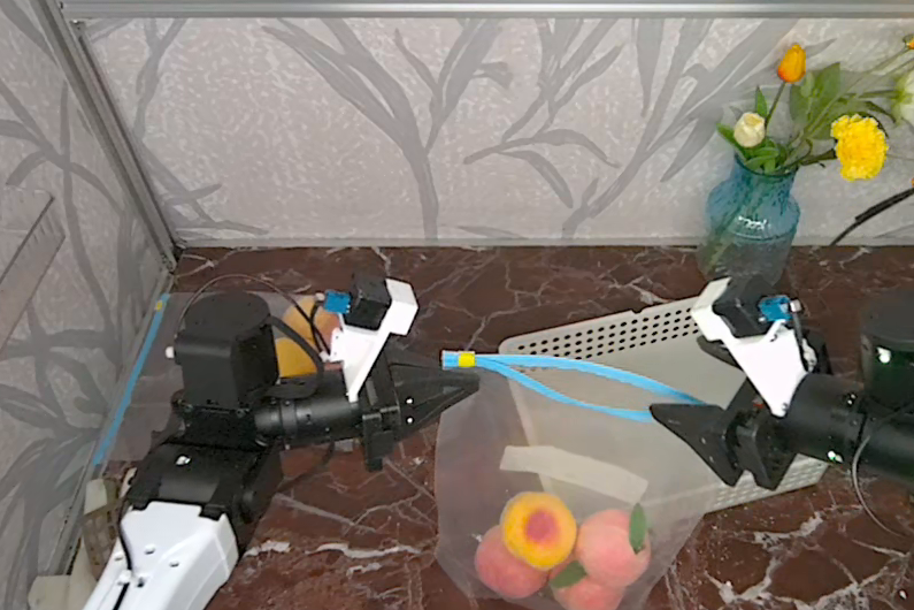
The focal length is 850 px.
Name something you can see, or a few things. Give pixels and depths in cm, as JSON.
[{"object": "blue glass vase", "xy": [749, 225], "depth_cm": 110.2}, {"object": "orange yellow artificial flowers", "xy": [843, 121], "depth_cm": 94.6}]
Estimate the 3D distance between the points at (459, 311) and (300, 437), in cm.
54.6
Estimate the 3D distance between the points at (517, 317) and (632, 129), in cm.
29.6
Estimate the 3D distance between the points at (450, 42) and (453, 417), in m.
0.527
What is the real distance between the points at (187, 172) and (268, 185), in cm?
10.8
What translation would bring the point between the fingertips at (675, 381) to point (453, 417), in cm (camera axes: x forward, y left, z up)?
6.4, 17.6, -3.5
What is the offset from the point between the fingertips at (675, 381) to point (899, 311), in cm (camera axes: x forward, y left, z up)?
-16.1, -10.2, 5.2
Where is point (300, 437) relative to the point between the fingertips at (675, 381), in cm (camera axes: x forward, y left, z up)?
-1.1, 28.3, -4.1
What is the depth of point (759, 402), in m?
0.554
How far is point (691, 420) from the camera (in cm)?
57.6
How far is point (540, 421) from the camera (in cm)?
94.1
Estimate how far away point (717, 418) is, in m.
0.559
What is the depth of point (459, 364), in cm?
67.4
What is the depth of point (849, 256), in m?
1.226
